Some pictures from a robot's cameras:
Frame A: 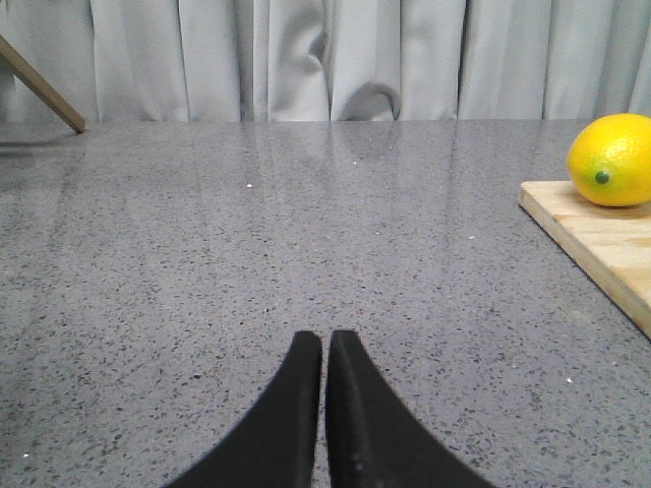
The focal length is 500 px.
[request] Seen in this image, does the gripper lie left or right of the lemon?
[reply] left
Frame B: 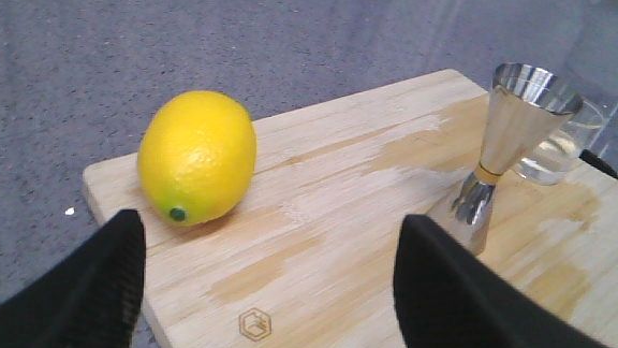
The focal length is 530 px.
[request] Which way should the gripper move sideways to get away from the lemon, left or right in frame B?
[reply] right
